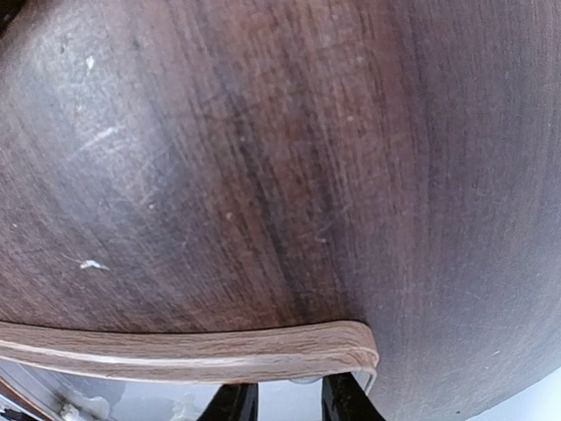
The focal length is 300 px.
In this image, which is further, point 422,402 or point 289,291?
point 422,402

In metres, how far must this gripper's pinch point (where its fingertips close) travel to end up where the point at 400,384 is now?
0.07

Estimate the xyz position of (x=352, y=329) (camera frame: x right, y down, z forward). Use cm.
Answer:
(2.0, 3.5, 8.1)

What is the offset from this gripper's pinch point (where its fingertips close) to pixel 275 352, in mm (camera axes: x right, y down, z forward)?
(-4, -15, -16)

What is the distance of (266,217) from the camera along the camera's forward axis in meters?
0.06

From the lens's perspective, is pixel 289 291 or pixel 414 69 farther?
pixel 289 291

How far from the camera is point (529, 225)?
0.07 metres

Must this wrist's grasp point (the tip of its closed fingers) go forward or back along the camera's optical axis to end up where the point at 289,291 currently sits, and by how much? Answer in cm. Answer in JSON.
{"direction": "back", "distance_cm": 1.8}

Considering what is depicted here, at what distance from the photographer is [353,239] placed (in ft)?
0.22

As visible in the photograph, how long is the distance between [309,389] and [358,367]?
51mm

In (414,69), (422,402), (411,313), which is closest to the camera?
(414,69)

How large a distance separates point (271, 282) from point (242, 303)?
1.1cm

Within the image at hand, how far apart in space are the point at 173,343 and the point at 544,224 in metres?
0.12

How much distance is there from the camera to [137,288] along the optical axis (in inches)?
2.73

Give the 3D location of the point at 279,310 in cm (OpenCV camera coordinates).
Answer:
(-0.2, 2.8, 7.8)

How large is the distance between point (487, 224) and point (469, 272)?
1.9 centimetres

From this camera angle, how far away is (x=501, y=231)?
0.07 m

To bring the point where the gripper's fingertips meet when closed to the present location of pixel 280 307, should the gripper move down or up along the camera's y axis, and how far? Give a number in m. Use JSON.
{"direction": "up", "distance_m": 0.028}

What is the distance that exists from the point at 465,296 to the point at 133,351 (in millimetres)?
109

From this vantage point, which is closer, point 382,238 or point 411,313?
point 382,238

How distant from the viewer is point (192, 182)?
0.05 metres

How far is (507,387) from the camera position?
205 mm

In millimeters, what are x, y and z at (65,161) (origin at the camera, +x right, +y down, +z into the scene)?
(-44, -9, 48)

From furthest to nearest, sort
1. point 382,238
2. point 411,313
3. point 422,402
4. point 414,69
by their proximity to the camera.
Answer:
point 422,402, point 411,313, point 382,238, point 414,69

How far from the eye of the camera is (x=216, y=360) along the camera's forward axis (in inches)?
2.93

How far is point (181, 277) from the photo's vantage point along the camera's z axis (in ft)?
0.22

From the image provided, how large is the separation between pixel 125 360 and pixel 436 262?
0.311 feet
